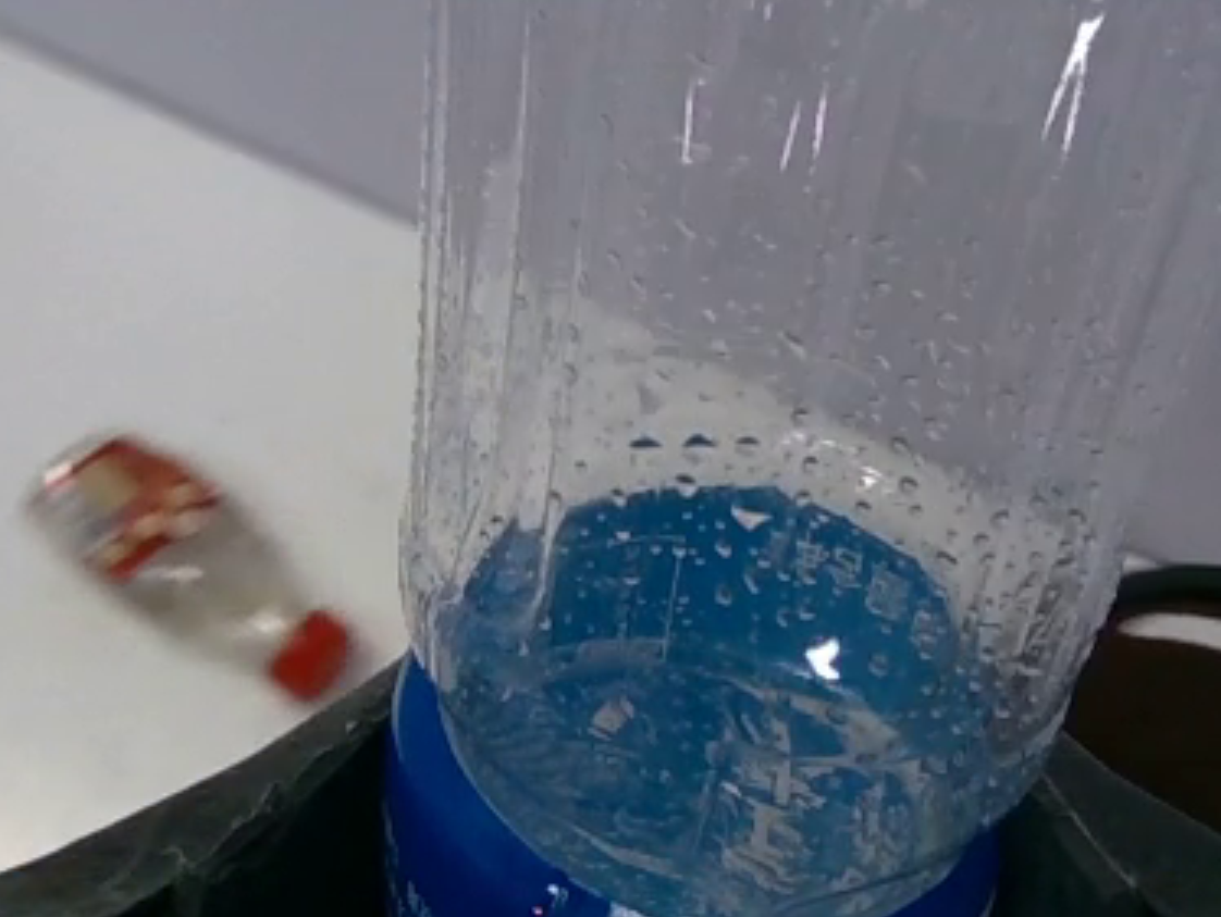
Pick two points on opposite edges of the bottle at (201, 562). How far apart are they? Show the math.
Actual size ≈ 5.7 cm
Edge pixels: (157, 622), (239, 512)
Size in pixels = sqrt((239 - 157)^2 + (622 - 512)^2) = 137 px
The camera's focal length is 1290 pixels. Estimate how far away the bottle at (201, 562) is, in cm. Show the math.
Depth = focal length * actual size / size in pixels = 1290 * 5.7 / 137 = 53.7 cm
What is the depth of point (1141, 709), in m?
0.397
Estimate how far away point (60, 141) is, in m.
0.674
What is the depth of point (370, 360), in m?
0.640
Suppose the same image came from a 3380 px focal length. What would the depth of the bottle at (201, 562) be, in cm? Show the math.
Depth = focal length * actual size / size in pixels = 3380 * 5.7 / 137 = 140.6 cm
